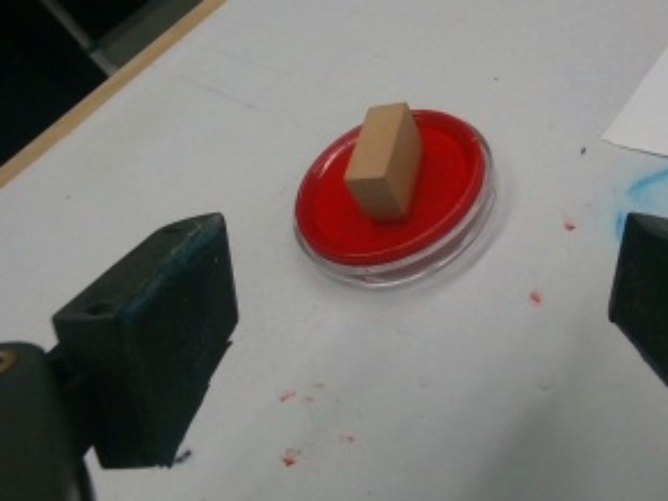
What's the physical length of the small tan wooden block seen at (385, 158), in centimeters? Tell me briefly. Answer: 4.0 cm end to end.
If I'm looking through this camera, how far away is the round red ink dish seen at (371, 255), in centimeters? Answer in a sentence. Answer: It's about 17.1 cm away.
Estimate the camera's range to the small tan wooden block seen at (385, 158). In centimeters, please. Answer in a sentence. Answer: The depth is 16.1 cm.
